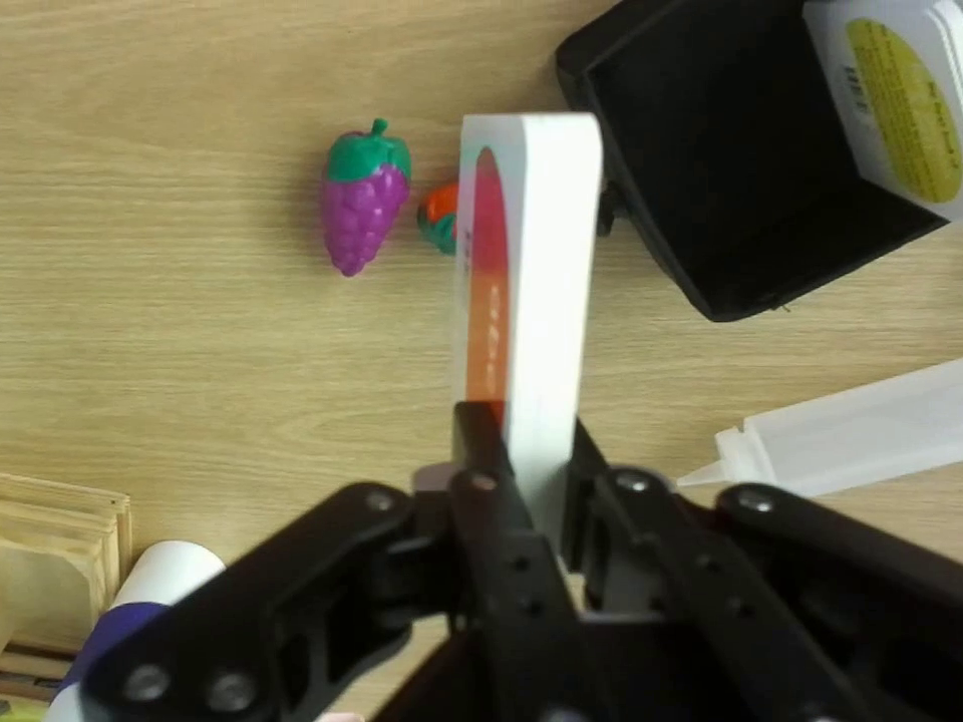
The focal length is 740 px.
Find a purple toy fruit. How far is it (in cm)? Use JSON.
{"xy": [367, 168], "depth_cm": 33.7}
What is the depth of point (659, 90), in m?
0.350
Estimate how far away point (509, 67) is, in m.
0.352
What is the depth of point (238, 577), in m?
0.101
